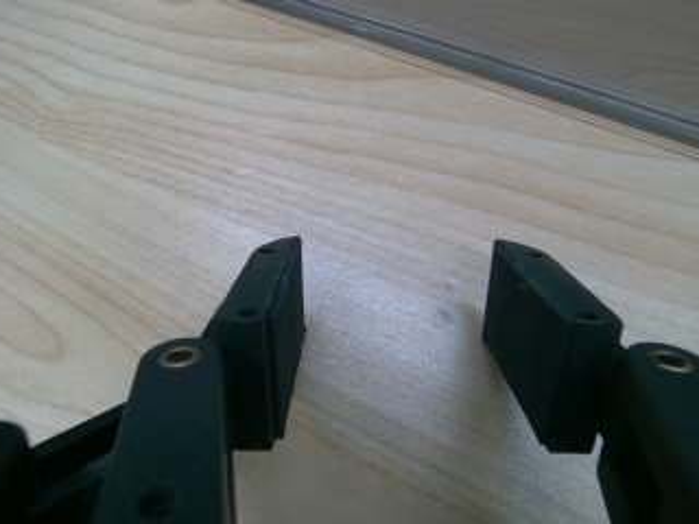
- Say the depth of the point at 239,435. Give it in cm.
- 7.4cm
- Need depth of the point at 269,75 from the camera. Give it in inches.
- 6.1in
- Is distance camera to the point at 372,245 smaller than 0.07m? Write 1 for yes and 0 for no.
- 0
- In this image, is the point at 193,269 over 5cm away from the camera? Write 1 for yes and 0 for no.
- 1
